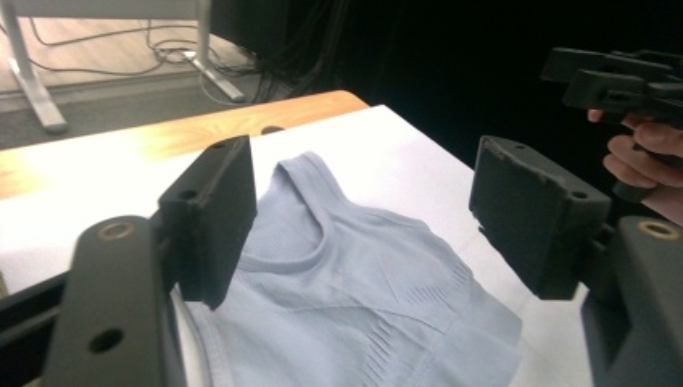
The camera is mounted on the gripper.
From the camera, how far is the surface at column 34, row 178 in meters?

It's roughly 0.363 meters from the lens.

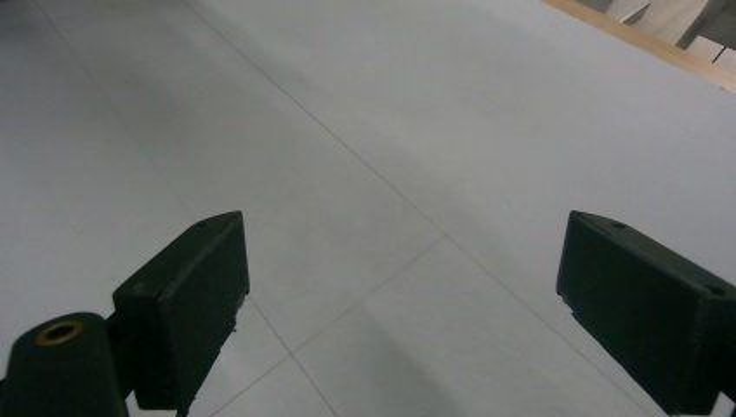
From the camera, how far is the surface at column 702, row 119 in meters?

It's roughly 0.279 meters from the lens.

